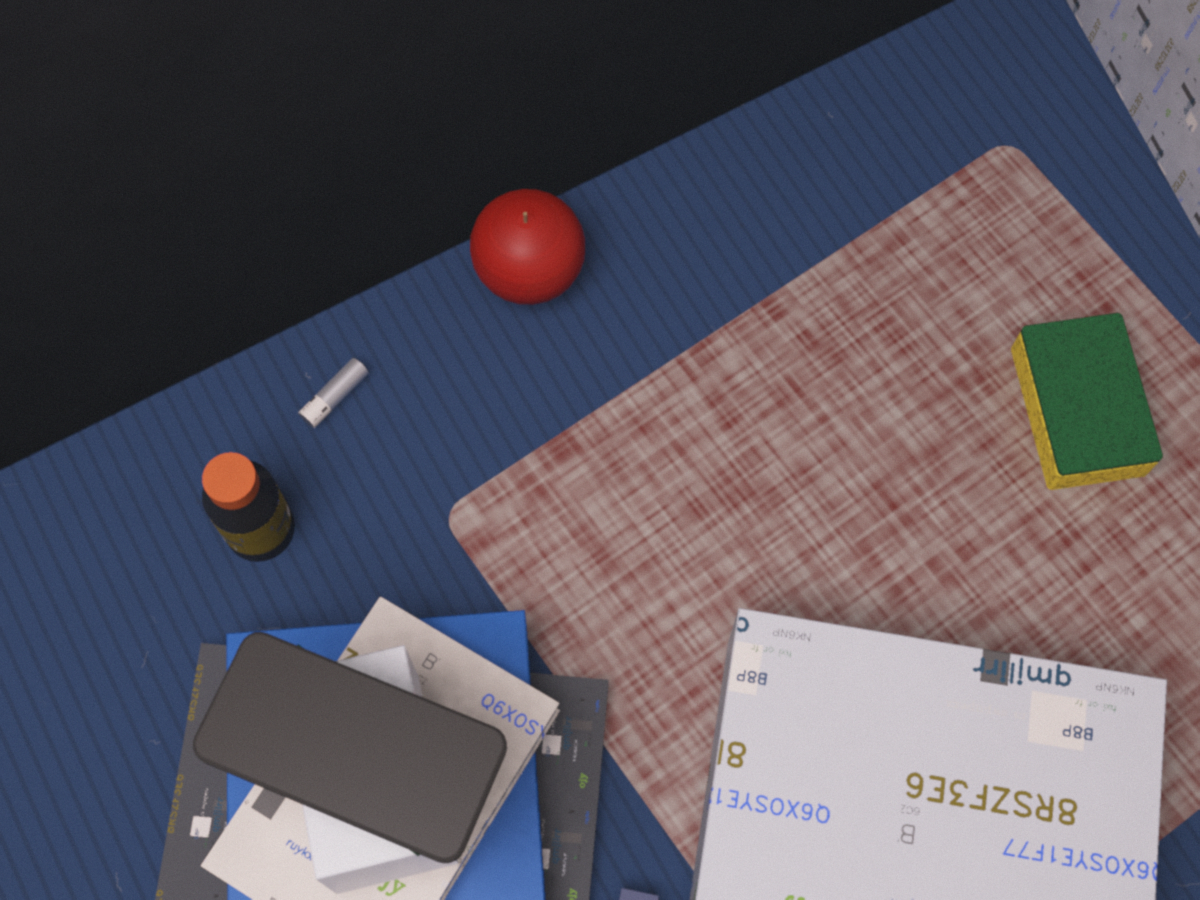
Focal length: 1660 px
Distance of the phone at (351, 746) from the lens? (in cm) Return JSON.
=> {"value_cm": 79.7}
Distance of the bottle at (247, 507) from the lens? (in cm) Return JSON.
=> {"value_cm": 95.7}
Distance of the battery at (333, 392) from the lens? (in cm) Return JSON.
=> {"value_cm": 105.2}
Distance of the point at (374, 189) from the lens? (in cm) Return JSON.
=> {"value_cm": 133.8}
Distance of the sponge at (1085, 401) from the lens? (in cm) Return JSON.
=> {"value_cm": 103.1}
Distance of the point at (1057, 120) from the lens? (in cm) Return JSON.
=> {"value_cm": 114.1}
